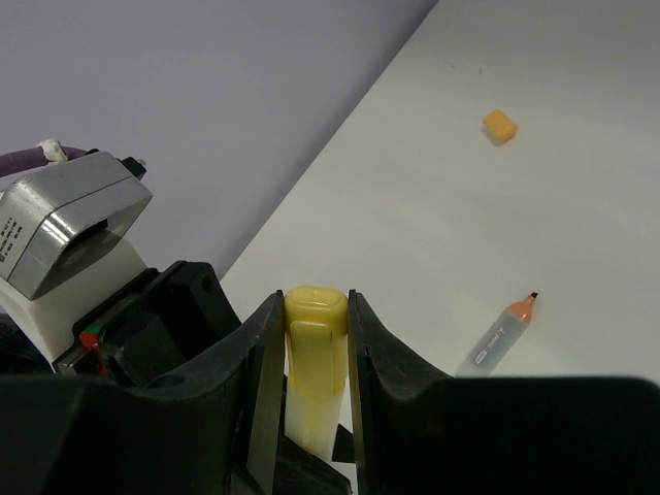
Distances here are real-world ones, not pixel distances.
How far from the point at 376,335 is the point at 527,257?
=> Just about 34 cm.
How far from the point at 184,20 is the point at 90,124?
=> Just about 17 cm.
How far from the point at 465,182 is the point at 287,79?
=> Just about 31 cm.
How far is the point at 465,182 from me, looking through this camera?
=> It's 47 cm away.
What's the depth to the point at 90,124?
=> Maybe 50 cm.
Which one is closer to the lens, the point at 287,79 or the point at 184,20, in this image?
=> The point at 184,20 is in front.
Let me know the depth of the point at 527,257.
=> Its depth is about 39 cm.
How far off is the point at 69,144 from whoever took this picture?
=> About 50 cm.
